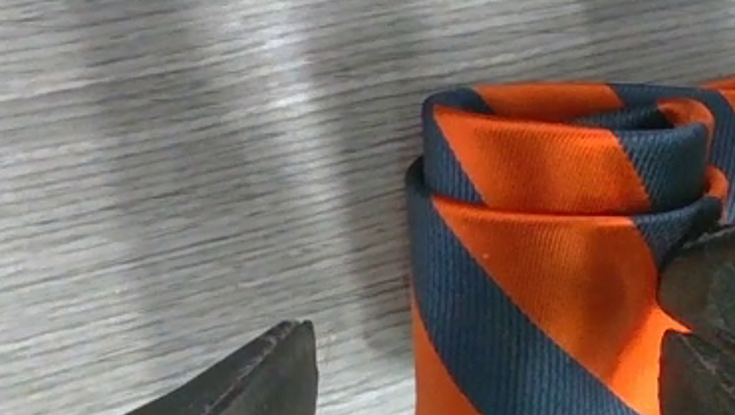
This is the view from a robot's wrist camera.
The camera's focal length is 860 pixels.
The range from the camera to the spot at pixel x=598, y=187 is 5.7 inches.
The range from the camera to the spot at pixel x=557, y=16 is 6.8 inches.
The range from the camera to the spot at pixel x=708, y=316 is 5.6 inches.
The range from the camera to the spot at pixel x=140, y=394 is 6.8 inches.
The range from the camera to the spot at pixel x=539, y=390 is 5.9 inches.
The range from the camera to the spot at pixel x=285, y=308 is 6.9 inches.
